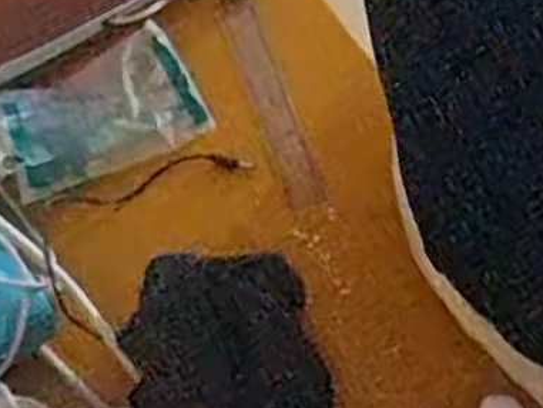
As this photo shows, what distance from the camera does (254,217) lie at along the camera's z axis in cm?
63.5

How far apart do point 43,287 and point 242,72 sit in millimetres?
199

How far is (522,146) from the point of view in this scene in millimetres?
467

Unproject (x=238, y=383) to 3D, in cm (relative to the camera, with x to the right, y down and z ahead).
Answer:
(-2.0, 10.7, 58.9)

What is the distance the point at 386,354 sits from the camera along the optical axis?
1.974ft

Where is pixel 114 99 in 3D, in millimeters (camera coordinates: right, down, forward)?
(-104, -69, 648)

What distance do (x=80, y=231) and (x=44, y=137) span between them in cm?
6.4

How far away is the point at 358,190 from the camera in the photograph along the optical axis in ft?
2.087

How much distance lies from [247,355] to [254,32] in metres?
0.218

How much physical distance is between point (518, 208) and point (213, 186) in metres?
0.228

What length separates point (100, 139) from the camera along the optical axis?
637mm

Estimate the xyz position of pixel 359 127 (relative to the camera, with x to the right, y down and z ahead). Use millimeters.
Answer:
(58, -50, 642)

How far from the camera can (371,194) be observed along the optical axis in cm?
63.4

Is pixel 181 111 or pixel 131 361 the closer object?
pixel 131 361

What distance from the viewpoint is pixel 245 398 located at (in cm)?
58.7

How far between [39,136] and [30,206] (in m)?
0.045

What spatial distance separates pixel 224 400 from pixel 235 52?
23.1cm

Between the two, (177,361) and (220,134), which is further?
(220,134)

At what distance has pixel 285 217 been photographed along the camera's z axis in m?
0.634

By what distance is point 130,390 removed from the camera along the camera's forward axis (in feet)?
1.858

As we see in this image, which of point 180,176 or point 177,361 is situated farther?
point 180,176
